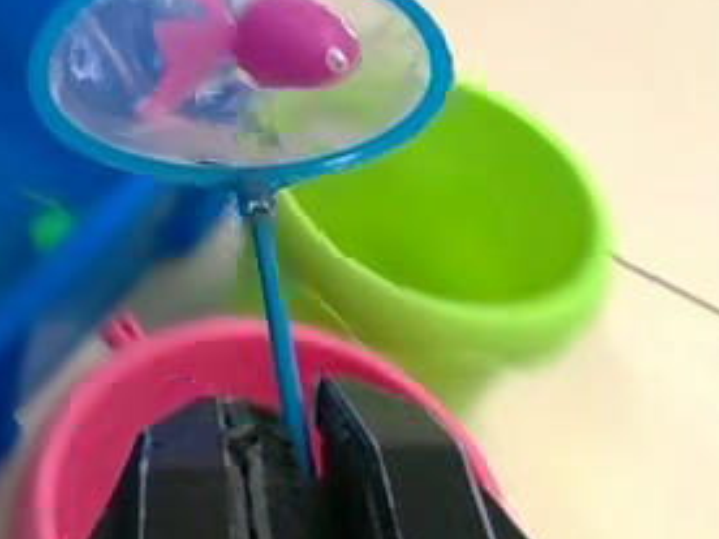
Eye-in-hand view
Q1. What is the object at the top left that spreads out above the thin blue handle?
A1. It is a small blue-rimmed net with a toy in it.

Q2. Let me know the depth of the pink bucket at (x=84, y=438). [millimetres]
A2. Approx. 230 mm

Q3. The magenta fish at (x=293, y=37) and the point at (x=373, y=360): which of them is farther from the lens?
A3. The point at (x=373, y=360)

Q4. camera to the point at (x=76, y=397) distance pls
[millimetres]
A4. Approx. 230 mm

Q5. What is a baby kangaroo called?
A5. A joey

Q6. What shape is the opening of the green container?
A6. Round

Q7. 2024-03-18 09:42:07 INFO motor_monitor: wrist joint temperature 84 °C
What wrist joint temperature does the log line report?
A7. 84 °C

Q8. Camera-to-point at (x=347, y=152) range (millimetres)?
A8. Approx. 177 mm

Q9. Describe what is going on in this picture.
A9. A gripper with dark fingers is holding a toy scoop by its handle, with a pink toy fish at the top. Below and behind it are a pink container and a bright green one on a pale surface. Something large and blue fills the left side.

